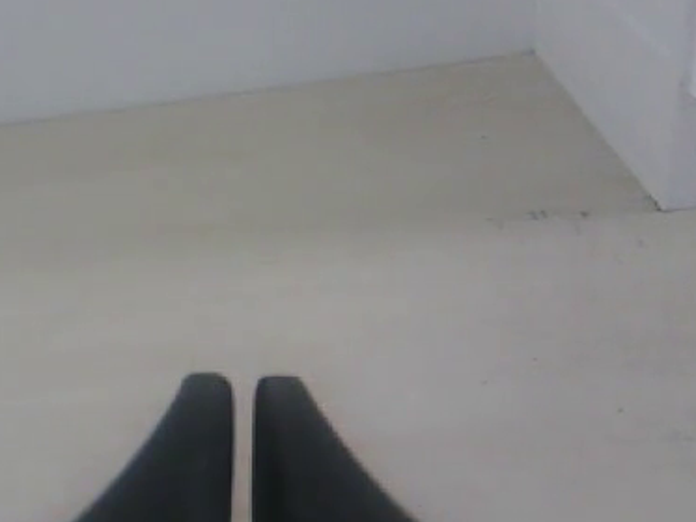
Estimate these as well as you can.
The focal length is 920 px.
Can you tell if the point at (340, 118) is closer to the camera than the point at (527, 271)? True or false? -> False.
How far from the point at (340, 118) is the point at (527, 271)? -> 210 millimeters.
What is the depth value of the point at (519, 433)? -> 365 millimeters.
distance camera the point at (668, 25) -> 445 millimeters.
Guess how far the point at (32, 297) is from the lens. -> 480 millimeters.
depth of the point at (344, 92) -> 644 millimeters.
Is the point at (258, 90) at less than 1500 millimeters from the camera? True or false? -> True.
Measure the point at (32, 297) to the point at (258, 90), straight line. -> 249 millimeters.
